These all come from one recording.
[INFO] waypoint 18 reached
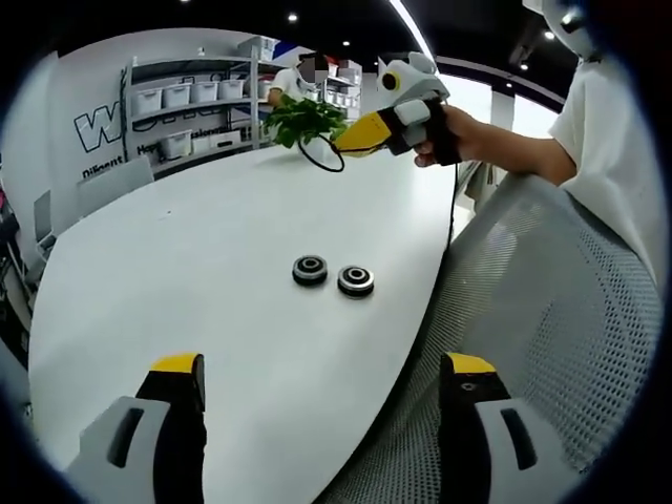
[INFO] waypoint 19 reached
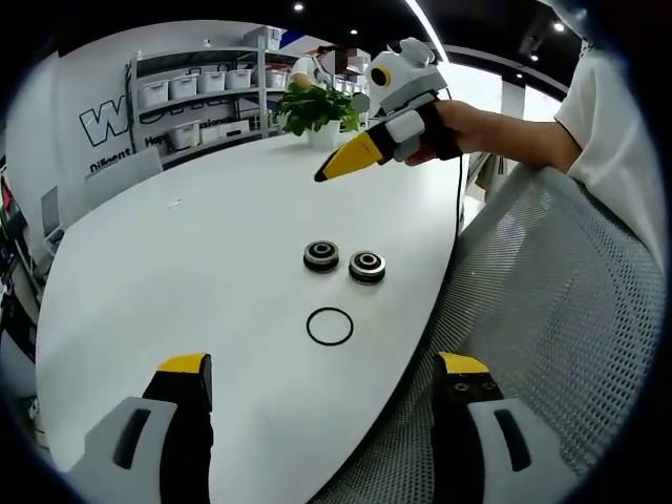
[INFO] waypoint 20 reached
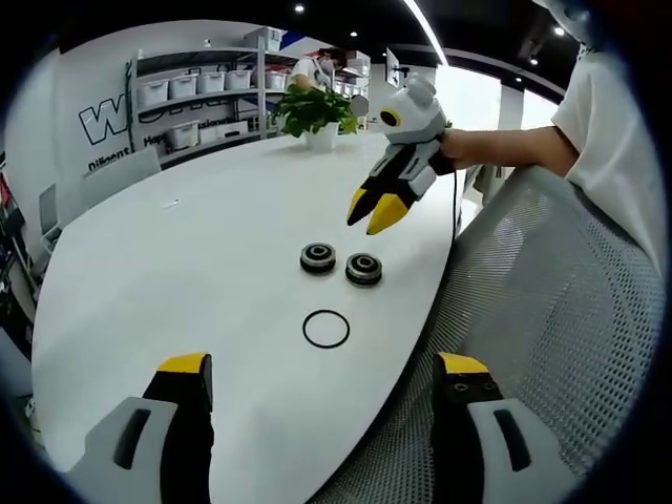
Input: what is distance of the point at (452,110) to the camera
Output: 3831 millimetres
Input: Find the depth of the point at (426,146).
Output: 214 millimetres
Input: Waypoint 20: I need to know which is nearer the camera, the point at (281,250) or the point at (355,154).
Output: The point at (281,250)
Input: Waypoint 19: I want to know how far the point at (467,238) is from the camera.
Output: 313 millimetres
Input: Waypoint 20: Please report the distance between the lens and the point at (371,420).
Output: 134 millimetres
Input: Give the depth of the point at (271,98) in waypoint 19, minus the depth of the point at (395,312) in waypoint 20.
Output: 2194 millimetres
